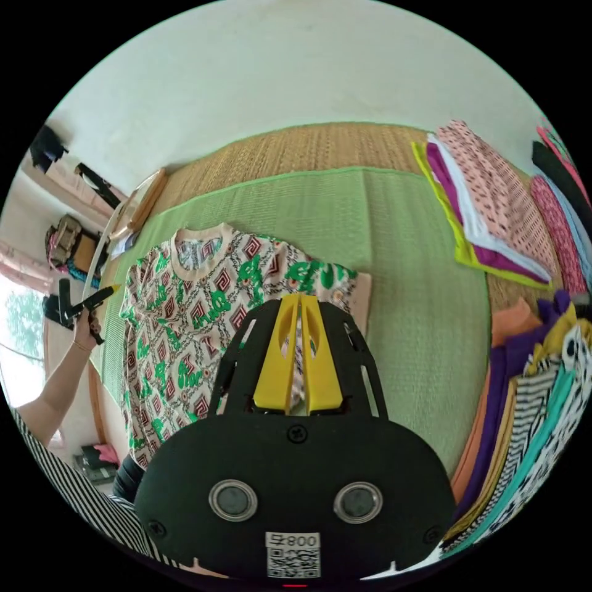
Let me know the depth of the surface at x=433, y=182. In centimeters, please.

24.1 cm

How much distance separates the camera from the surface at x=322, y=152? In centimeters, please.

35.2 cm

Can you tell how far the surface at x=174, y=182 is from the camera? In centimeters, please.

54.3 cm

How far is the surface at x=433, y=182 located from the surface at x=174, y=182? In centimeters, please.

92.5 cm

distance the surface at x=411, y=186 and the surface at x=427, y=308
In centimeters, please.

25.9 cm

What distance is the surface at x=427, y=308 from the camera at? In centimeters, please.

22.4 cm

